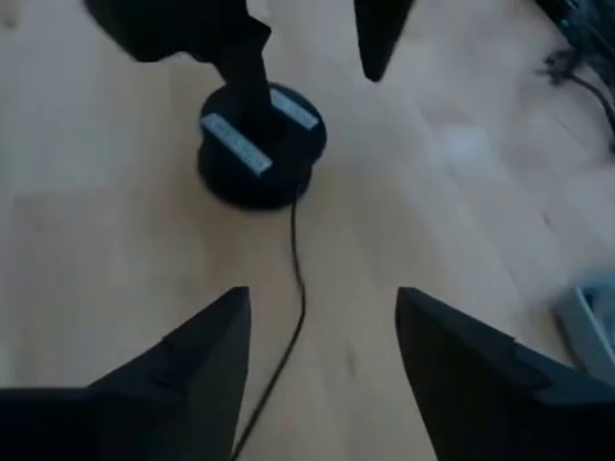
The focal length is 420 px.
sideways offset the small round black spool vs gripper
Give it in meters. Answer in JSON. Count left as positive. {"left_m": 0.020}
if the hand moves 0.2 m straight ahead, does it still fall short of the small round black spool
Answer in JSON. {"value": false}
